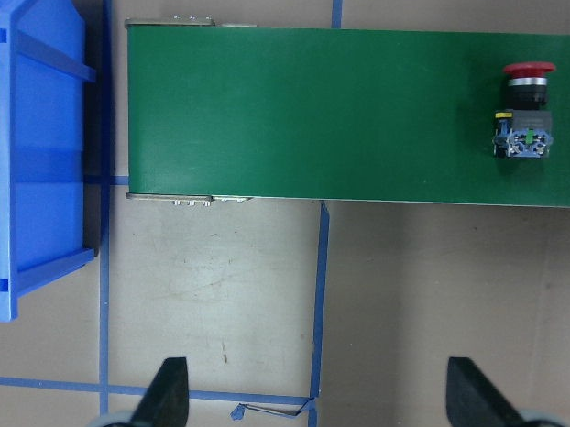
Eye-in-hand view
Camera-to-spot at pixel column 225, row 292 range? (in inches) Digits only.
18.5
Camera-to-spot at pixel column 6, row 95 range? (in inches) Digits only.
12.6
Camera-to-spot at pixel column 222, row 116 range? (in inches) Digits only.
15.1
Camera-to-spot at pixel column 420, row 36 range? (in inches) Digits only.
14.6
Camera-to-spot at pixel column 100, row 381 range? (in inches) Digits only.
19.1
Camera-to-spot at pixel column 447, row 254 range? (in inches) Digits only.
18.0
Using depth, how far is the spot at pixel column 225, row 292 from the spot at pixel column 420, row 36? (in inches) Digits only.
12.6
